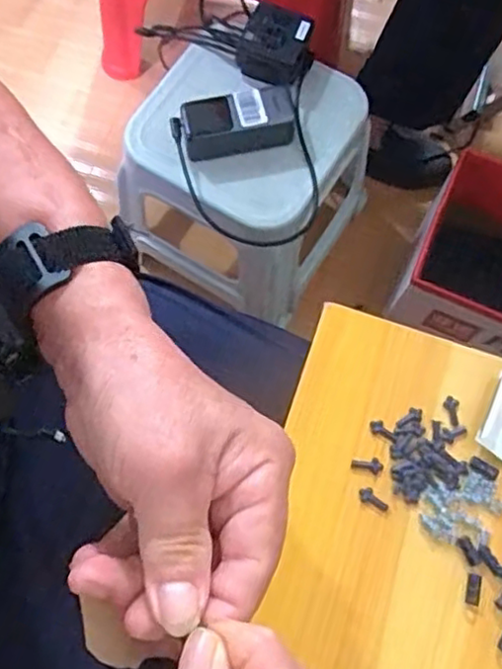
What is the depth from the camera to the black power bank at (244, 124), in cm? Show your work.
Opposite edges: (183, 134), (293, 112)
Actual span parallel to the image plane ≈ 13.3 cm
Span in the image = √((293 - 183)² + (134 - 112)²) = 112 px
Focal length ≈ 650 px
Depth = focal length × actual span / span in the image = 650 × 13.3 / 112 = 77.2 cm
